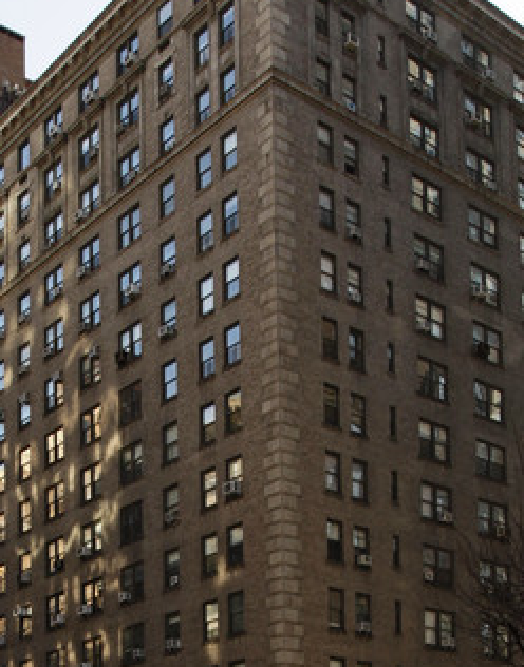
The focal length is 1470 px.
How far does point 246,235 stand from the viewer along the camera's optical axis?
6565cm

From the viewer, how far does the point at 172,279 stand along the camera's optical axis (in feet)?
231

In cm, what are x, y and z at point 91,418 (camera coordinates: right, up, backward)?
(-871, -438, -7487)

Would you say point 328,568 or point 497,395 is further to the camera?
point 497,395

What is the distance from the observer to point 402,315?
6974 cm

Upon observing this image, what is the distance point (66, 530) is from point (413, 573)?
62.7 ft

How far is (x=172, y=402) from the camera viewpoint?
68.7 m

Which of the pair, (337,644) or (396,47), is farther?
(396,47)

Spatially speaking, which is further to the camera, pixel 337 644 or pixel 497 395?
pixel 497 395

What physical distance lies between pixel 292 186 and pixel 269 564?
16.9 meters

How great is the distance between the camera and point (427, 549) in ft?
221

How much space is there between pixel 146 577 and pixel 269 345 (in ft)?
43.1

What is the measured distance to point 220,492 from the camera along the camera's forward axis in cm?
6404

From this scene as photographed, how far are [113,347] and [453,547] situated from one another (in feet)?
64.8

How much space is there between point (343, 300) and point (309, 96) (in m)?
9.45

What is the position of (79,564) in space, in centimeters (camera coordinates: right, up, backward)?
(-923, -1167, -7340)

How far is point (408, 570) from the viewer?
6602cm

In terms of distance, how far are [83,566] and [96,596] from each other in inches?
82.4

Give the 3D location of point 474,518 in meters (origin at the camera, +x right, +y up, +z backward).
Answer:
(10.23, -8.92, -70.67)

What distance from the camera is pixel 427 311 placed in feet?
235

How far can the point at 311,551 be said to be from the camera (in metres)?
61.2
